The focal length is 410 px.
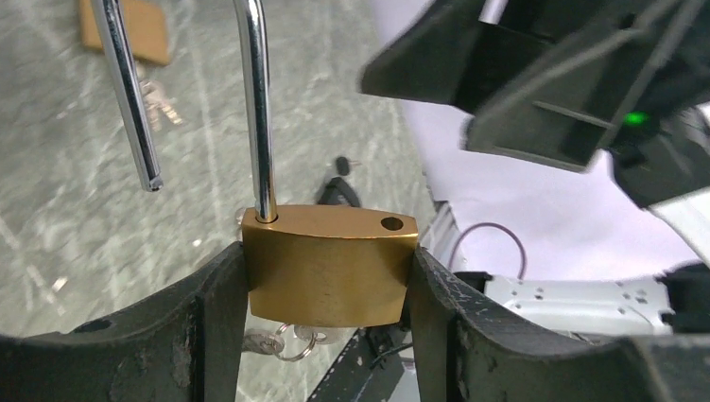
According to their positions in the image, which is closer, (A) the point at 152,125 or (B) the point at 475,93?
(B) the point at 475,93

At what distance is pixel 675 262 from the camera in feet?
2.266

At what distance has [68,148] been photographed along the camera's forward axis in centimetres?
29.6

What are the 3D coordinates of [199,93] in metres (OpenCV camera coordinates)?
(-0.151, -0.105, 0.396)

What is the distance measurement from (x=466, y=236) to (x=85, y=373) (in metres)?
0.868

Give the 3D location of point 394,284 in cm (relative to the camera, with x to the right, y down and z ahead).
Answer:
(1.3, 2.8, 13.7)

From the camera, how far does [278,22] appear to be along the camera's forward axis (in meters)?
0.502

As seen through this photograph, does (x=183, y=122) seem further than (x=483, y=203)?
No

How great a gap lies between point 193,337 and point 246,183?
356 mm

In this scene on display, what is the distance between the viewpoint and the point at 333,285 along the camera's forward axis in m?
0.131

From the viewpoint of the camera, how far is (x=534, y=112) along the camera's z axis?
0.554 ft

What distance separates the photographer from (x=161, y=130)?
358 millimetres

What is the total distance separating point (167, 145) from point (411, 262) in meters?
0.302

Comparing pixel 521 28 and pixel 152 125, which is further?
pixel 152 125

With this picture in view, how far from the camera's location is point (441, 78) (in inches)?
8.88

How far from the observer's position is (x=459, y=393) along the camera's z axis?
0.076m

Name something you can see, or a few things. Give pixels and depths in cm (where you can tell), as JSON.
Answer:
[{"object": "brass padlock", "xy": [328, 263], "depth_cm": 12.7}, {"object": "key", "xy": [263, 341]}]

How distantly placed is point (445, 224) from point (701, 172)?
0.562 m
